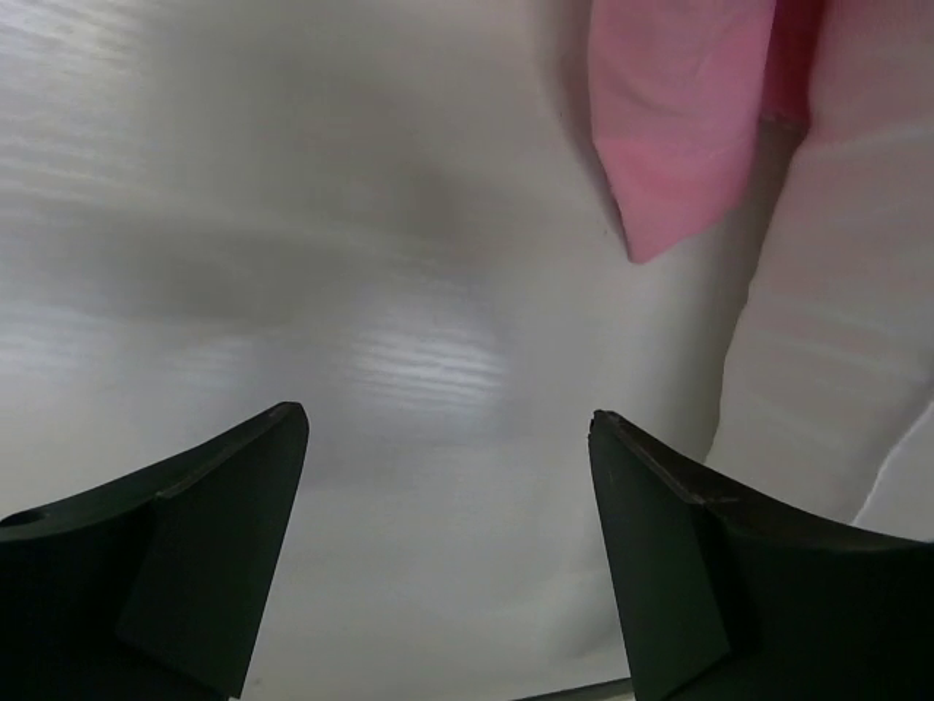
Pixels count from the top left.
Q: Splitting the image down the middle and listing items per half, on which half's list, right or left, does the pink pillowcase near 679,72 not appear?
A: Left.
Q: To centre the white pillow near 828,390 by trimming the frame, which side should I trim, left or right?
A: Left.
